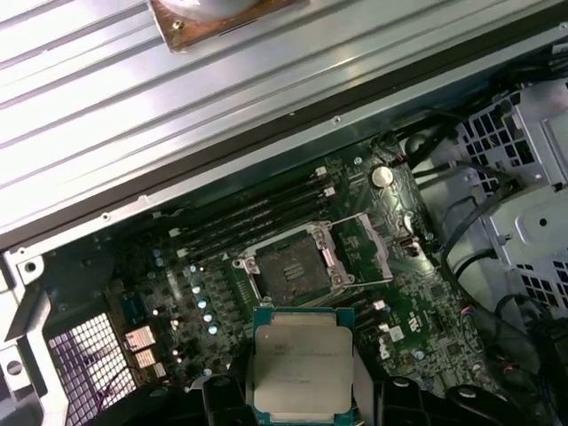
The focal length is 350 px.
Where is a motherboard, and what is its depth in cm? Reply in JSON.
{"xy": [334, 232], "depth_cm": 34.3}
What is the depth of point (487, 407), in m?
0.10
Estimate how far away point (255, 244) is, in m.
0.34
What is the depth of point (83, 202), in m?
0.19
